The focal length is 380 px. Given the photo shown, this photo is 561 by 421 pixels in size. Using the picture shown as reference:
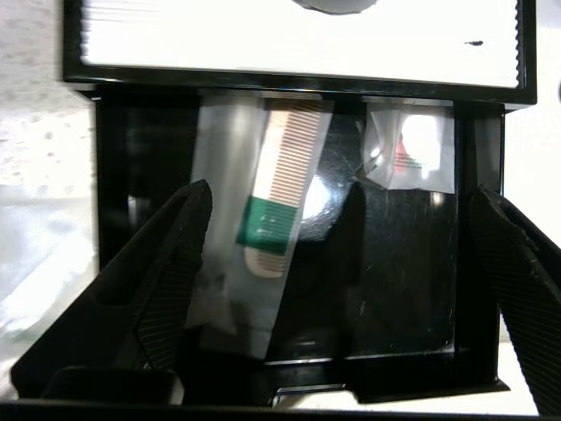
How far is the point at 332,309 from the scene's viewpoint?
0.23 metres

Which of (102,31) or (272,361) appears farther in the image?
(272,361)

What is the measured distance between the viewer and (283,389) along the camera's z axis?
21.5 centimetres

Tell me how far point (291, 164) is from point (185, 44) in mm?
83

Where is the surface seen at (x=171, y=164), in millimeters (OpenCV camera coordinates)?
(-60, -25, 216)

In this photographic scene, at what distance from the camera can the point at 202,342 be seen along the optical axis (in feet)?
0.73

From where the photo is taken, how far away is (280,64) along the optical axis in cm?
17.4

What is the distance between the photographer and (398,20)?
0.18 metres

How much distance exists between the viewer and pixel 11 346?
23.0cm

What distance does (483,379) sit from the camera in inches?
8.07

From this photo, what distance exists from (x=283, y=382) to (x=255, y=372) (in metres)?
0.02

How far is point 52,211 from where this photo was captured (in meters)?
0.24

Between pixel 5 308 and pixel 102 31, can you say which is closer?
pixel 102 31

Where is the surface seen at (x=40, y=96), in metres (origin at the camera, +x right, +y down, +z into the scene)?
(-0.151, -0.072, 0.252)

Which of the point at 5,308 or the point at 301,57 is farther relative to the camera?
the point at 5,308

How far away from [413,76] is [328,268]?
115 millimetres

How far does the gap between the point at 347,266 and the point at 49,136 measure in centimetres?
20.4

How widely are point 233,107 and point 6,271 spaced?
169 mm

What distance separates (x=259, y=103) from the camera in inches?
7.93

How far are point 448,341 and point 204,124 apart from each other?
19.4 cm

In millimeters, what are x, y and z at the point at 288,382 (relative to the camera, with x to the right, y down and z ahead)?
(5, 100, 219)
